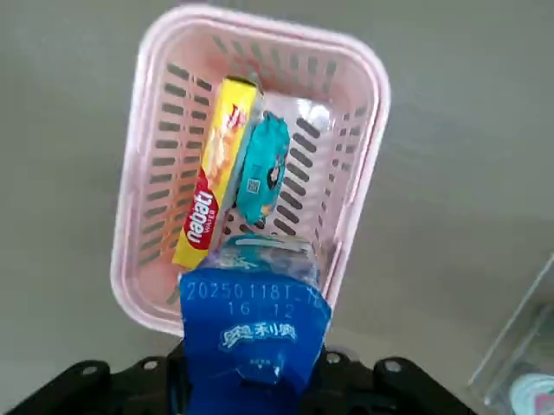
So how far away from us is the spot at pixel (317,377) in this picture?
[A] 5.5 centimeters [B] 1.6 centimeters [C] 2.9 centimeters [D] 10.1 centimeters
D
distance from camera to the spot at pixel (202,240)?
[A] 34.3 centimeters [B] 50.4 centimeters
A
Is the spot at pixel (138,340) more than 20 centimeters from where the picture was taken?
[A] Yes [B] No
A
